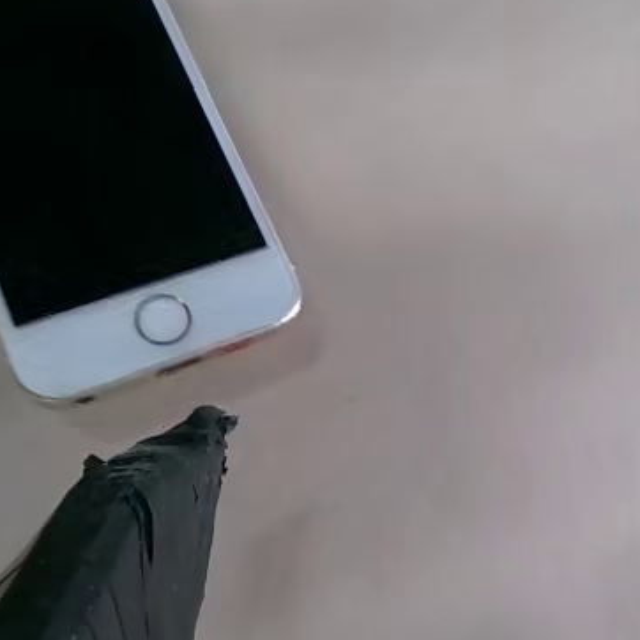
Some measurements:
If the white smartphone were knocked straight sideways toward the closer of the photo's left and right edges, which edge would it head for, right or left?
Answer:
left
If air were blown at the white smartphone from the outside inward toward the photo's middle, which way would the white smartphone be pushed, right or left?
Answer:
right
